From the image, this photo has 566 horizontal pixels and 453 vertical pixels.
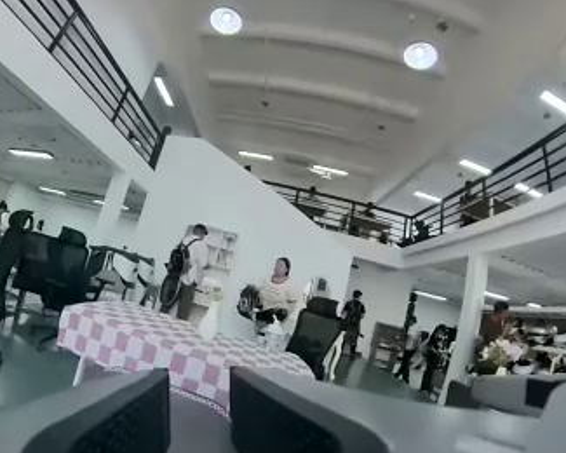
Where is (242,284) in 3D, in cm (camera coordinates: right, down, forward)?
(-63.3, 95.9, 420.8)

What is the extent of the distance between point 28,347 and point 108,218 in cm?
257.4

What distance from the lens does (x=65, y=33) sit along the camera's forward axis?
6.545 ft

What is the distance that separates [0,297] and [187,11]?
239.95 inches

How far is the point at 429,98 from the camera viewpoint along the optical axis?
5.823 metres

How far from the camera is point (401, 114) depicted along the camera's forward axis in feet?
20.785

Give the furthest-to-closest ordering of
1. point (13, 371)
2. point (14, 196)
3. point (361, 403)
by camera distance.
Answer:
point (14, 196) > point (13, 371) > point (361, 403)

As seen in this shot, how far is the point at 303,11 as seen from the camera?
4.374 meters

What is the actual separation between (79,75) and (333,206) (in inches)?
230.27

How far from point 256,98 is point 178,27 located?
105.80 inches

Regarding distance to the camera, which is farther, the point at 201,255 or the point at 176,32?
the point at 176,32

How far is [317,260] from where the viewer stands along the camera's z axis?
4.606m

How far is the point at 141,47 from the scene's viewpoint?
3643 mm

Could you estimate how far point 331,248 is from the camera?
15.545ft

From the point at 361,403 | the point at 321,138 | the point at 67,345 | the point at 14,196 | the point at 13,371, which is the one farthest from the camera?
the point at 321,138

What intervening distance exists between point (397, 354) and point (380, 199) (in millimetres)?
3880

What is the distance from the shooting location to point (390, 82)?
572.2cm

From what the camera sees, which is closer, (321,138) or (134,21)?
(134,21)

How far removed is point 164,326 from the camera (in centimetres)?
117.6

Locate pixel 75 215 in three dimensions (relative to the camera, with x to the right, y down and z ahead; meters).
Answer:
(-4.376, -0.314, 4.456)

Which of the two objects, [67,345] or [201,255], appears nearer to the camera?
[67,345]

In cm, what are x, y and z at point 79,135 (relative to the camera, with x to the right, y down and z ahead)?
(-252.2, -125.9, 260.7)

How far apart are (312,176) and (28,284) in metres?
6.616
